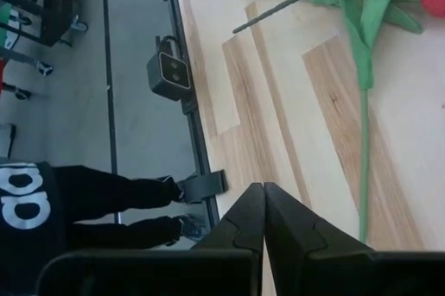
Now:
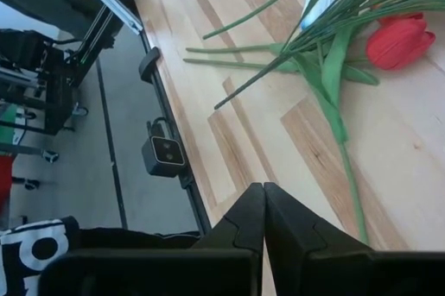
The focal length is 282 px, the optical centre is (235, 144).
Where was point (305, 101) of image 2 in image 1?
[334, 40]
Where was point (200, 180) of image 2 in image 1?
[204, 109]
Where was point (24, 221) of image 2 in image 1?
[13, 131]
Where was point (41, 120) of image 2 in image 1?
[37, 27]
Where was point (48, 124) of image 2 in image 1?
[44, 33]
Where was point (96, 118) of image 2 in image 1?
[96, 36]
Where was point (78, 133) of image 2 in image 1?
[75, 49]
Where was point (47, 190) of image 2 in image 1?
[38, 102]
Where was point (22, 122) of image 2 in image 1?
[16, 25]
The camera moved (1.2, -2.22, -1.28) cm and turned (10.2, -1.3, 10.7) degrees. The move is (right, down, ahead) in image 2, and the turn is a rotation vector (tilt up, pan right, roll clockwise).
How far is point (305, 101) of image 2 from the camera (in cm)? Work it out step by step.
In image 1: (334, 40)
Lens distortion: small
Without the rotation = (334, 40) rotated by (-10.2, 1.3, -10.7) degrees = (320, 77)
Parallax in y = 77 − 101 = -24 px
Pixels from centre = 77 − 144 = -67 px
Depth = (focal length × move down − pixels from centre × move ahead) / parallax = (282 × (-2.22) − (-67) × (-1.28)) / (-24) = (-626.04 − 85.76) / (-24) = -711.8 / (-24) = 29.7 cm
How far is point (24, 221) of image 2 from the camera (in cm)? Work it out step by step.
In image 1: (13, 131)
Lens distortion: small
Without the rotation = (13, 131) rotated by (-10.2, 1.3, -10.7) degrees = (25, 222)
Parallax in x = 25 − 24 = 1 px, too small to triangulate
Depth by eye ≈ 335.7 cm
